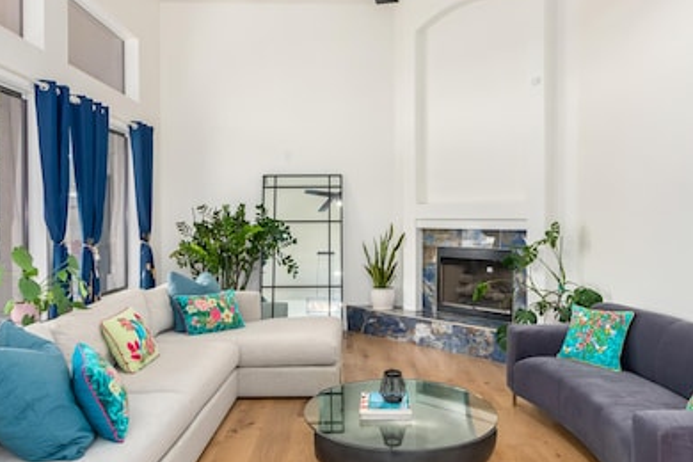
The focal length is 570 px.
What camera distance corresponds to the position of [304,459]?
321cm

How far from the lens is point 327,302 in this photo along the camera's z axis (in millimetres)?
6951

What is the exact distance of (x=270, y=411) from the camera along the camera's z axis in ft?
13.3

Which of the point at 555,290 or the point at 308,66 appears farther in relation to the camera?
the point at 308,66

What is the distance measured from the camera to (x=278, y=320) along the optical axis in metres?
4.88

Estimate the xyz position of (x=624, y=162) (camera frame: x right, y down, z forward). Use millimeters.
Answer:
(2041, -503, 4106)

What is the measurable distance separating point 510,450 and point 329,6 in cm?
554

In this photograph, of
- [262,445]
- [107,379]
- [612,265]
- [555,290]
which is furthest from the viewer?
[555,290]

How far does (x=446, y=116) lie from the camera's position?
6.33 meters

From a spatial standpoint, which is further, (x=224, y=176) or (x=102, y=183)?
(x=224, y=176)

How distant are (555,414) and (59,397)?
267cm

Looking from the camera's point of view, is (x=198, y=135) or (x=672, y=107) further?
(x=198, y=135)

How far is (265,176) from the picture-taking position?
22.9ft

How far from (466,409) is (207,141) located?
5.01 meters

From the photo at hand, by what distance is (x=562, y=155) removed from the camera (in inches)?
202

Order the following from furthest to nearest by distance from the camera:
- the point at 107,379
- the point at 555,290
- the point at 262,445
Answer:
the point at 555,290 → the point at 262,445 → the point at 107,379

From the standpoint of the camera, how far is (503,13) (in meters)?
5.64

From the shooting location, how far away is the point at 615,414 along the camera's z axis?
8.87 feet

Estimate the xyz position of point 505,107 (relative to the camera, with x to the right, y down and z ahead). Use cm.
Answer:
(161, -125, 569)

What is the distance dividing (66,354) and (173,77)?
4776 millimetres

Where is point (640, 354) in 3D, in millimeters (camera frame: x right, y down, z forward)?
(1822, 763, 3487)

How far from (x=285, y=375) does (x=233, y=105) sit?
390 centimetres

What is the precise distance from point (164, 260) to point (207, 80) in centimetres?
225
